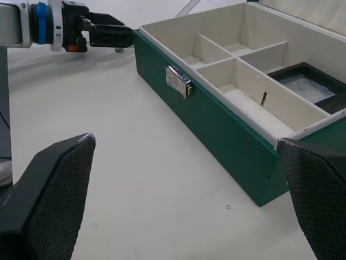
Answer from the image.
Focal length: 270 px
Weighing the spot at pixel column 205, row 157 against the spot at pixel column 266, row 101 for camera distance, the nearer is the spot at pixel column 205, row 157.
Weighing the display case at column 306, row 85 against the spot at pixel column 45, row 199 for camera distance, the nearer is the spot at pixel column 45, row 199.
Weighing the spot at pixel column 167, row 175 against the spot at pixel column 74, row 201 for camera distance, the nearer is the spot at pixel column 74, row 201.
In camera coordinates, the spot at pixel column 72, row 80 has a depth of thirteen inches.
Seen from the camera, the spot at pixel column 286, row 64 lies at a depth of thirteen inches.
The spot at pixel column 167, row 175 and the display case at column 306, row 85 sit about seven inches from each other.
